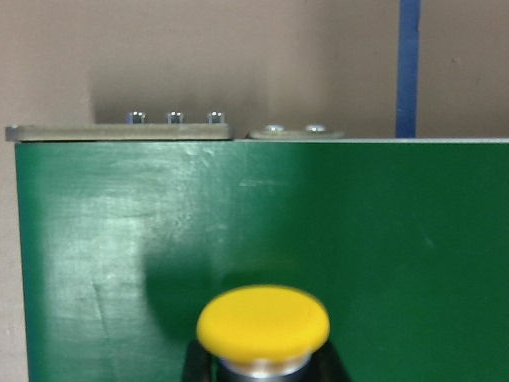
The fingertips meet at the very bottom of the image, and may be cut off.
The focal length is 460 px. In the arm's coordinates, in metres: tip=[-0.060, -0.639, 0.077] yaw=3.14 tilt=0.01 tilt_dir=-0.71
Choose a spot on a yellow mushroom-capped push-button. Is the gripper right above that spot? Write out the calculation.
Yellow mushroom-capped push-button: at (270, 324)
Going straight down, the gripper lands at: (267, 367)
Error right in the picture: about 0.000 m
Error up in the picture: about 0.023 m
Picture right, in the arm's axes = (cos(yaw), sin(yaw)) = (cos(3.14), sin(3.14)) = (-1.000, 0.002)
Picture up, in the arm's axes = (-sin(yaw), cos(yaw)) = (-0.002, -1.000)
Move = error right * picture right + error up * picture up = 0.000 * (-1.000, 0.002) + 0.023 * (-0.002, -1.000) = (0.000, -0.023) m
Goal = tip + move = (-0.060, -0.639) + (0.000, -0.023) = (-0.060, -0.662) m
Length of the move = sqrt(0.000^2 + (-0.023)^2) = 0.023 m
Lined up (within 0.02 m)? 0.023 >= 0.02, so no
